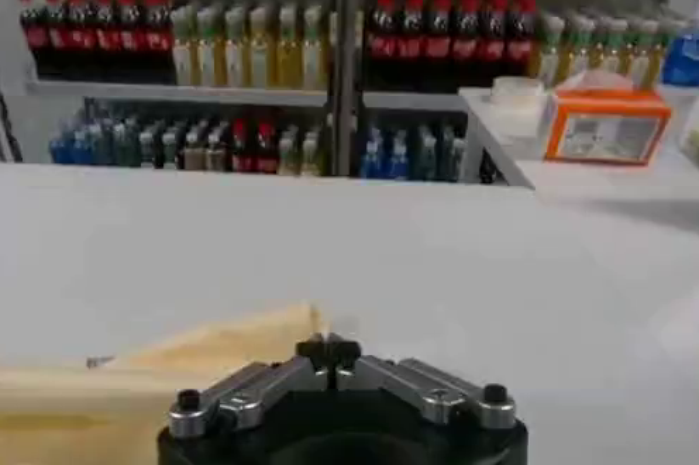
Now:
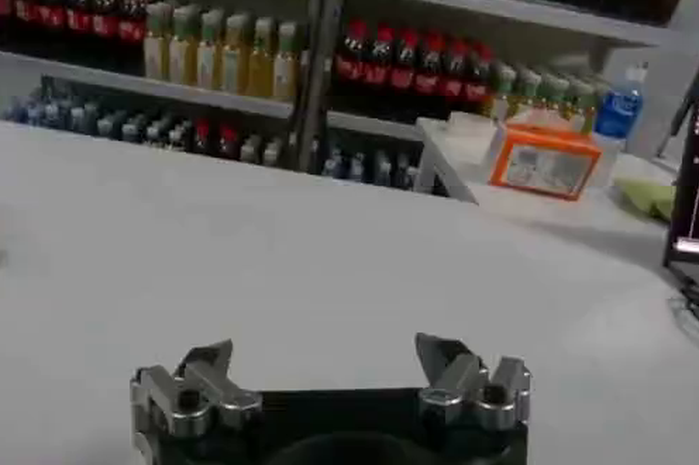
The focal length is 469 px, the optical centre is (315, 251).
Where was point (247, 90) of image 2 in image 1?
[278, 83]
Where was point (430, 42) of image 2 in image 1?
[465, 3]
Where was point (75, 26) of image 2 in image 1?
[106, 45]
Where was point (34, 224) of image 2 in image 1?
[81, 279]
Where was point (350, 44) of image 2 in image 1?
[379, 19]
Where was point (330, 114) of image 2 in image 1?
[366, 95]
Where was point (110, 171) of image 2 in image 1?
[149, 206]
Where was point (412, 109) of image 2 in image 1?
[452, 78]
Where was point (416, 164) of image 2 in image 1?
[462, 135]
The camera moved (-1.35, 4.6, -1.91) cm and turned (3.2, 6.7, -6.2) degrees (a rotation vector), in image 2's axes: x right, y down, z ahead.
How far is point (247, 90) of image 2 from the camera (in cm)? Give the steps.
Same point in image 1: (278, 83)
Lens distortion: small
Without the rotation = (278, 83) rotated by (-3.2, -6.7, 6.2) degrees = (240, 104)
Disparity in y = 104 - 90 = 14 px
Pixels from centre = 104 - 251 = -147 px
Depth = (focal length * move down - pixels from centre * move ahead) / disparity = (469 * 4.6 - (-147) * (-1.91)) / 14 = (2157.4 - 280.77) / 14 = 1876.63 / 14 = 134.0 cm
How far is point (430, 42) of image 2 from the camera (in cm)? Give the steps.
Same point in image 1: (465, 3)
Lens distortion: small
Without the rotation = (465, 3) rotated by (-3.2, -6.7, 6.2) degrees = (426, 56)
Disparity in y = 56 - 42 = 14 px
Pixels from centre = 56 - 251 = -195 px
Depth = (focal length * move down - pixels from centre * move ahead) / disparity = (469 * 4.6 - (-195) * (-1.91)) / 14 = (2157.4 - 372.45) / 14 = 1784.95 / 14 = 127.5 cm
